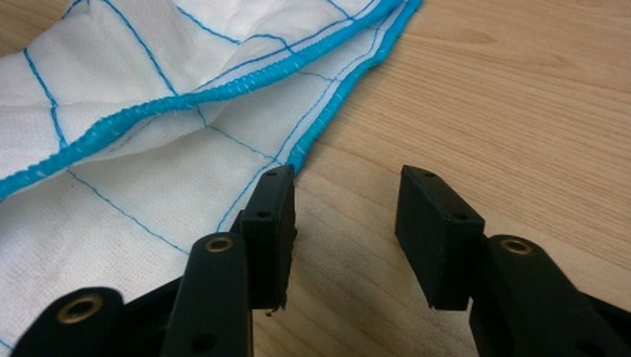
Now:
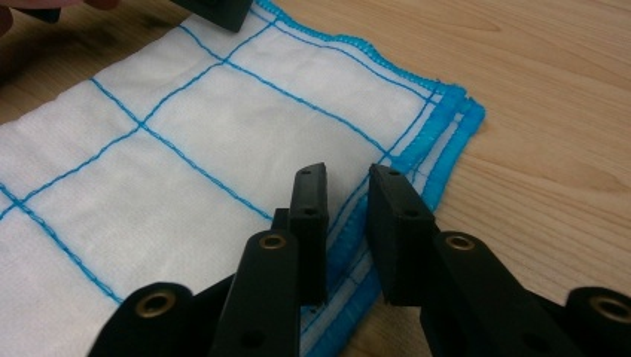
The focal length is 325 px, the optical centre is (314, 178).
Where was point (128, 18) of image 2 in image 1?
out of view
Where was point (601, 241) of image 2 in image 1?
[475, 71]
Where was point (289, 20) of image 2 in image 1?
out of view
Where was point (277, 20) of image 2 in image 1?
out of view
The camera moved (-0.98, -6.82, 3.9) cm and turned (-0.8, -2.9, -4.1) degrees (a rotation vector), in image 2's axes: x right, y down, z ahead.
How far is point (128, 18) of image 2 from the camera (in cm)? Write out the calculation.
In image 1: out of view, so can't triangulate
Estimated depth: about 17.8 cm
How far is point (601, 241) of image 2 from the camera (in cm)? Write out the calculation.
In image 1: (475, 71)
Lens distortion: small
Without the rotation = (475, 71) rotated by (0.8, 2.9, 4.1) degrees = (505, 76)
Parallax in y = 76 - 241 = -165 px
Pixels from centre = 76 - 178 = -102 px
Depth = (focal length * move down - pixels from centre * move ahead) / parallax = (325 * (-6.82) - (-102) * 3.9) / (-165) = (-2216.5 - (-397.8)) / (-165) = -1818.7 / (-165) = 11.0 cm
